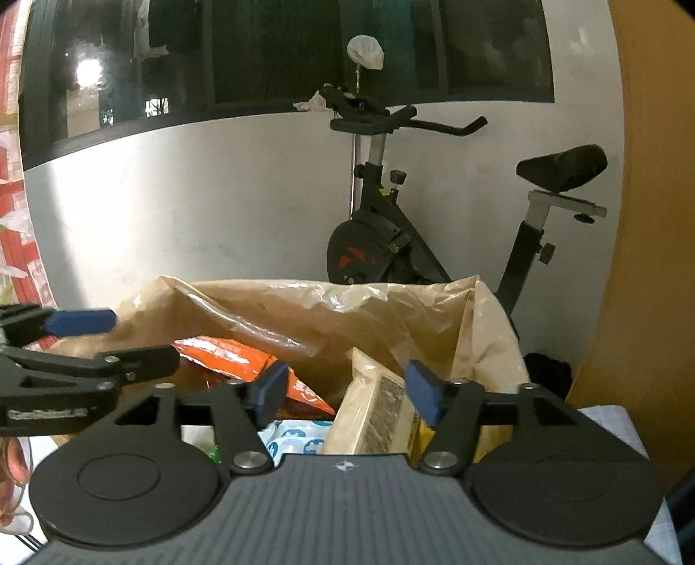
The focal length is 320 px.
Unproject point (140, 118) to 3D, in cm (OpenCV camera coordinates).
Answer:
(-76.7, -63.0, 90.8)

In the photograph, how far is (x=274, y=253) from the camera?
1.33 metres

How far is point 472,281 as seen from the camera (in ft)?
0.73

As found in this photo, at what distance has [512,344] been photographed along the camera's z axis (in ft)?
0.49

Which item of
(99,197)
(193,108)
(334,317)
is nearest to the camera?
(334,317)

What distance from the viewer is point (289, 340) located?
0.891ft

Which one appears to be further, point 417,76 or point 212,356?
point 417,76

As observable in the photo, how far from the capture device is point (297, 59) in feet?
4.04

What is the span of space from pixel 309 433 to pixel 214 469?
153mm

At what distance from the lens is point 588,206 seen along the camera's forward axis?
564mm

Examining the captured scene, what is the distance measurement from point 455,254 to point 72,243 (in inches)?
55.95

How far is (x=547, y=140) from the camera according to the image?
2.574 ft

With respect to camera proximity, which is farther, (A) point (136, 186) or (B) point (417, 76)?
(B) point (417, 76)

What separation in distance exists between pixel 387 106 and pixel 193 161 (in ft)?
2.87

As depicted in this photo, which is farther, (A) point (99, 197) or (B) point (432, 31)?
(B) point (432, 31)

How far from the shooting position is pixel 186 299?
289 mm

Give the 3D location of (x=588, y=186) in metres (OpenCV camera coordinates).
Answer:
(0.698, -0.290, 0.707)

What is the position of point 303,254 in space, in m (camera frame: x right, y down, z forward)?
(-0.190, -0.147, 1.418)

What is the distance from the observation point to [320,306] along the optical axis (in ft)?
0.82

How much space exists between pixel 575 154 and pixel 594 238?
1.273ft

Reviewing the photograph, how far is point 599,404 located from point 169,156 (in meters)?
1.35

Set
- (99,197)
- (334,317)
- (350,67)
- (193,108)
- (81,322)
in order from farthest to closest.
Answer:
1. (350,67)
2. (193,108)
3. (99,197)
4. (334,317)
5. (81,322)

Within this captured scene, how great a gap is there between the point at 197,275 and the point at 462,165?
107.0 cm
